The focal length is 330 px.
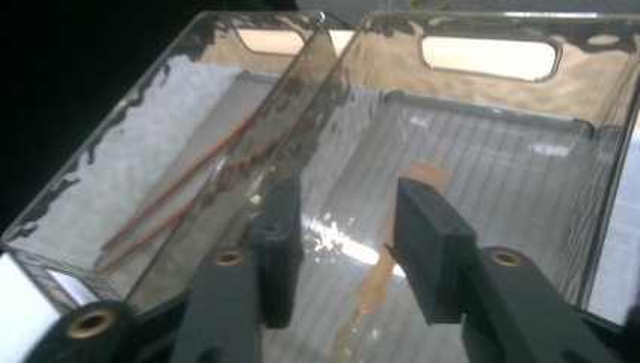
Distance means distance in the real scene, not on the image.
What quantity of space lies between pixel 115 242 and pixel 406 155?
0.899 ft

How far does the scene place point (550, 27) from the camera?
17.7cm

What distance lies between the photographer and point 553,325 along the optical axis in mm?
51

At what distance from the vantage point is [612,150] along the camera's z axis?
0.138 meters

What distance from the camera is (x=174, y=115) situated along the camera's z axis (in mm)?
329

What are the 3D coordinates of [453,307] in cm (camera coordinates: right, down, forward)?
(3.1, 2.9, 7.6)

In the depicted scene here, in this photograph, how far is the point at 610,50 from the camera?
0.561 feet

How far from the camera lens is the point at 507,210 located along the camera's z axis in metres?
0.203

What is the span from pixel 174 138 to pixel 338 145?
0.186m

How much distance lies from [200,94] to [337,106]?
7.26 inches

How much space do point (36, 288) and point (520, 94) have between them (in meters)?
0.339

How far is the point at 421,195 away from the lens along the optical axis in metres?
0.089

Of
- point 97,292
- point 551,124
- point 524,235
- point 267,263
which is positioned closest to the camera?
point 267,263

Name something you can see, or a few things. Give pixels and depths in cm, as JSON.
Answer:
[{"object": "pale wooden spoon", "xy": [378, 292], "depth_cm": 20.4}, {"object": "bin wall", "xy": [181, 198], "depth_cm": 30.6}]

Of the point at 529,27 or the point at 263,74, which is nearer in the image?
the point at 529,27

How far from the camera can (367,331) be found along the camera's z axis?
0.195 m

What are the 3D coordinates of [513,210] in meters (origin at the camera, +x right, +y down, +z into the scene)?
(0.121, 0.017, 0.202)

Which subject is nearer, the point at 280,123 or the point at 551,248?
the point at 551,248
